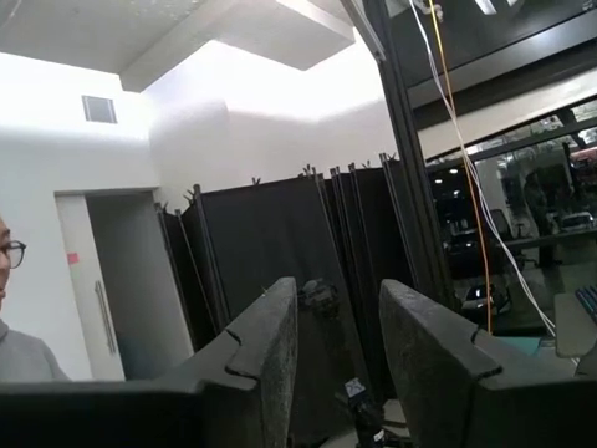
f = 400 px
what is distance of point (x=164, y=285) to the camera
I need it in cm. 341.4
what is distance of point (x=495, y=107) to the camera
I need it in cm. 335.9
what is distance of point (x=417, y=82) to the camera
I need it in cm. 351.0
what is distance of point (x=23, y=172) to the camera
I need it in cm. 282.3
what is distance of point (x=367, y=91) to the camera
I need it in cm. 329.6
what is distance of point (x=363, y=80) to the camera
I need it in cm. 330.6
